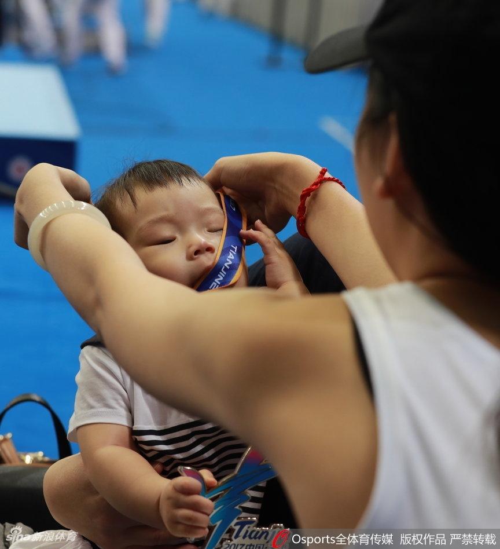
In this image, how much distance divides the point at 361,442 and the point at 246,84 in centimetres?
685

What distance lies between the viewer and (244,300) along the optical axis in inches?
25.9

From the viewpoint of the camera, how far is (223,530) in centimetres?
99

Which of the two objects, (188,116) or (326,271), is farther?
(188,116)

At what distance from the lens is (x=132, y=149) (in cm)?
446

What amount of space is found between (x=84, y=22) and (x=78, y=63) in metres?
1.97

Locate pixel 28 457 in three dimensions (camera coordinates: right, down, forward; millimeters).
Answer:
(-483, 400, 1646)

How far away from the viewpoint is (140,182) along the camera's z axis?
46.7 inches

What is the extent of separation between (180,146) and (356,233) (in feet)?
12.7

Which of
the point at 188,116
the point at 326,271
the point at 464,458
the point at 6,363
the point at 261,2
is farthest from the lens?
the point at 261,2

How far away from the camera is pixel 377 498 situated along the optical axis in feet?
1.88

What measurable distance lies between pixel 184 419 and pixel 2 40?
25.3 ft

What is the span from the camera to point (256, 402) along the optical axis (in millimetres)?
630

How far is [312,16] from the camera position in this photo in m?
8.98

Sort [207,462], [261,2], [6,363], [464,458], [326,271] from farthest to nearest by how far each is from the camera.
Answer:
[261,2], [6,363], [326,271], [207,462], [464,458]

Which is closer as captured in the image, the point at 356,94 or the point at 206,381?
the point at 206,381

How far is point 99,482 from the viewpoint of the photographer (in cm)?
102

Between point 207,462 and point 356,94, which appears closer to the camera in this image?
point 207,462

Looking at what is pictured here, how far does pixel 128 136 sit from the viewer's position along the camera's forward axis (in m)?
5.03

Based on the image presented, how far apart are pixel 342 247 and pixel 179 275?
254mm

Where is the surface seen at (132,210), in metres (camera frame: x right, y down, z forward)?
(-0.18, -0.10, 1.15)

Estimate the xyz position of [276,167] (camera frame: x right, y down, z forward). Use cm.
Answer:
(5, -18, 130)

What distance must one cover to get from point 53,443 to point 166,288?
172 cm
